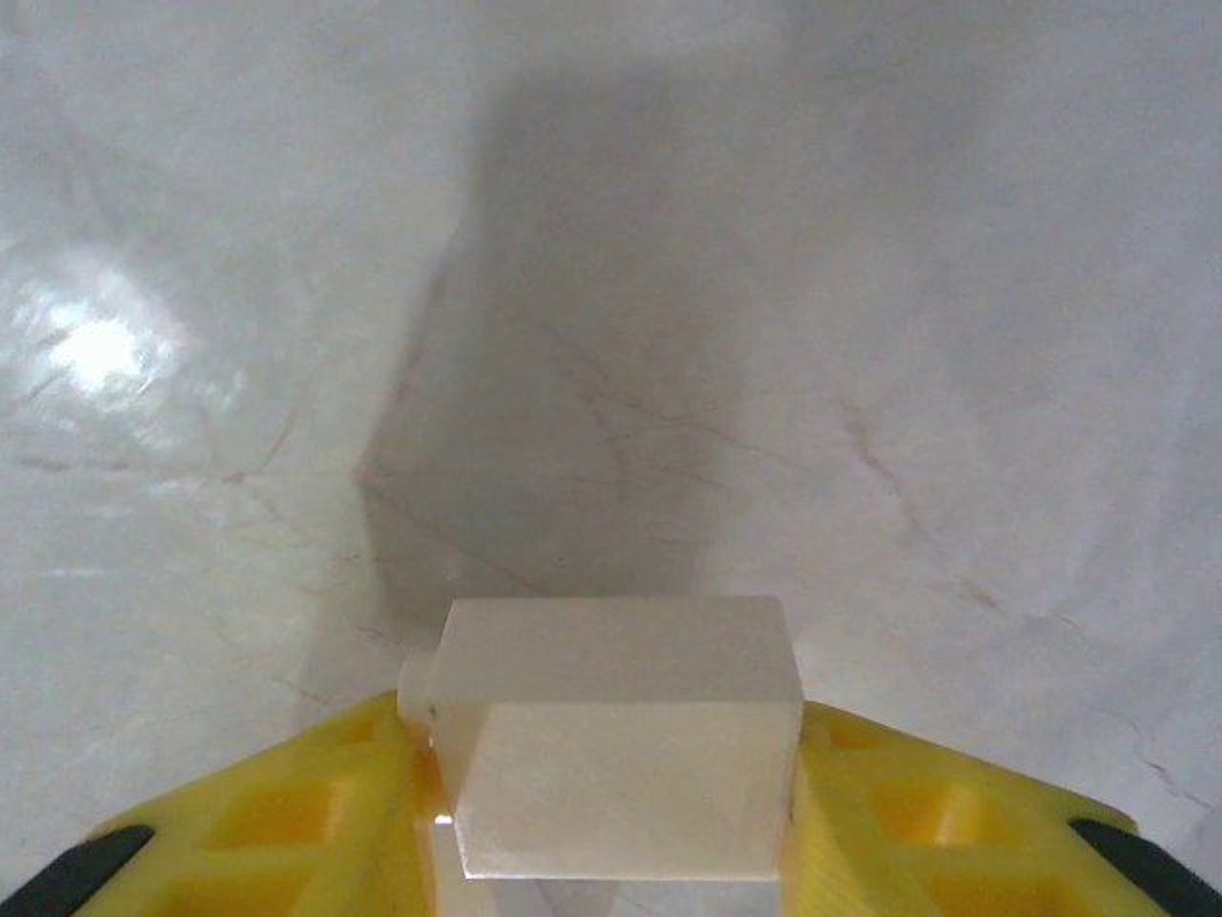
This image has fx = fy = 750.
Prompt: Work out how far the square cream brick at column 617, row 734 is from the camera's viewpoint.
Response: ~7.9 cm.

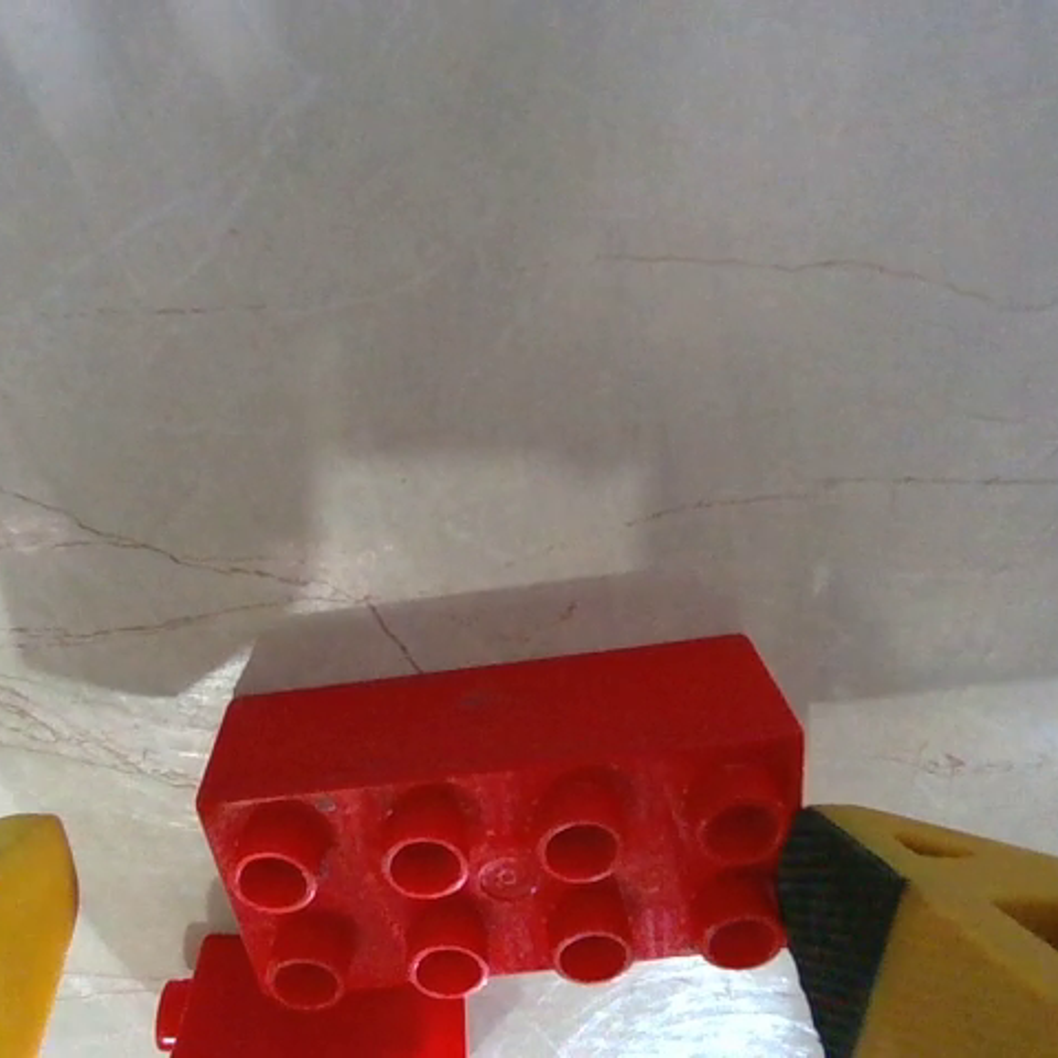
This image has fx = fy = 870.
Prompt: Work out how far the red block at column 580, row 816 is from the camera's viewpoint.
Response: ~8.7 cm.

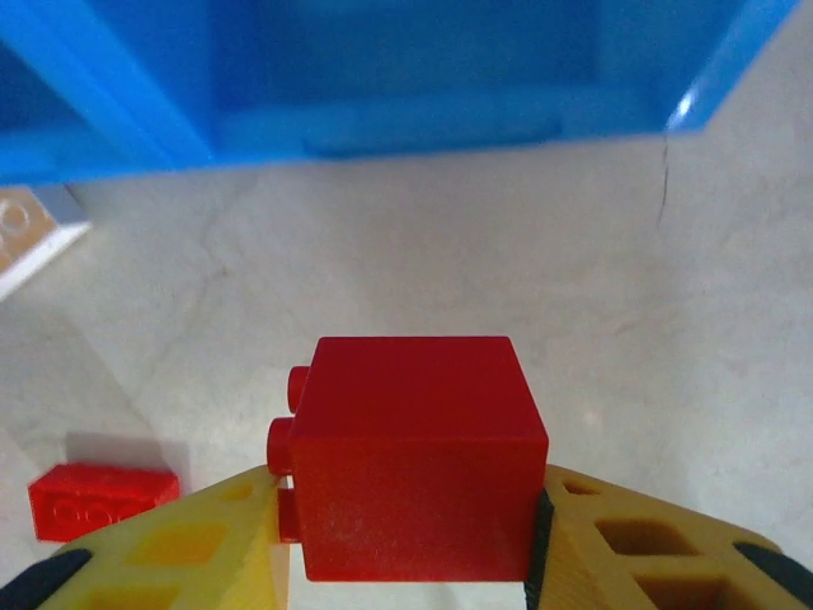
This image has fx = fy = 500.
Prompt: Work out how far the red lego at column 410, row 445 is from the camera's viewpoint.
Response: ~7.7 cm.

